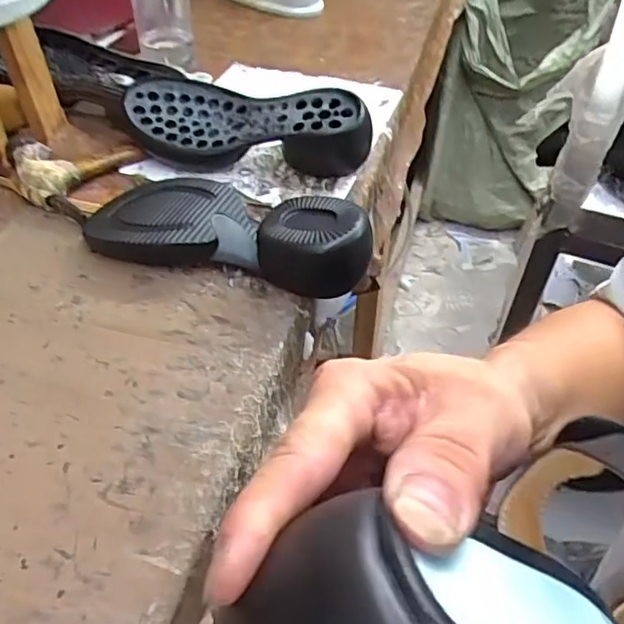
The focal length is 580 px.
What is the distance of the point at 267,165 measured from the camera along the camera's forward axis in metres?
0.600

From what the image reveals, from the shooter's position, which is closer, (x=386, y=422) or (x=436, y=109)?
(x=386, y=422)

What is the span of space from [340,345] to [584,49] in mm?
947

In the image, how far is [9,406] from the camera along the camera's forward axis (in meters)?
0.401

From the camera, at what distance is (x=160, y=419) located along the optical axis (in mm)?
391

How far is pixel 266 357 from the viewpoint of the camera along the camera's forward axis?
43.1cm

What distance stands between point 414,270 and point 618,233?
993 millimetres

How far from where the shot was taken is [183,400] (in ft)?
1.320

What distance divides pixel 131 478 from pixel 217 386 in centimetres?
8.4

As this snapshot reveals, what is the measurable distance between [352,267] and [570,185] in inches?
8.30

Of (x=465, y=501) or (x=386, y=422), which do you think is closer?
(x=465, y=501)

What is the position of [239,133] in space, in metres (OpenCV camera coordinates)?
(-0.073, -0.180, 0.581)

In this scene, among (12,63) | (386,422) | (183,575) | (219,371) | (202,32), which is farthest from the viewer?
(202,32)

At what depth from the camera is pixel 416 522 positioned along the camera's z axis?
12.8cm

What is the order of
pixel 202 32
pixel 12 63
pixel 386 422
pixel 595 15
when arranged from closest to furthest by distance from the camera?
pixel 386 422
pixel 12 63
pixel 202 32
pixel 595 15

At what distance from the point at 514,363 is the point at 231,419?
8.31 inches

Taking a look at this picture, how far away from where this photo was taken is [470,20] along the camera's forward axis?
4.404 feet

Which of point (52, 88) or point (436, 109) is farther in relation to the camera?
point (436, 109)

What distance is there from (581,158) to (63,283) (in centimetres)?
44.8

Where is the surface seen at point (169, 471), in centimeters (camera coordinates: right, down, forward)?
(-9.0, 10.1, 36.4)

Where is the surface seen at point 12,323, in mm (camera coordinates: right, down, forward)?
(-236, 9, 456)

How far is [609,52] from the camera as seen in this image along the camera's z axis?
17.84 inches

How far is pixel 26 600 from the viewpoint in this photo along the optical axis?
1.019 feet
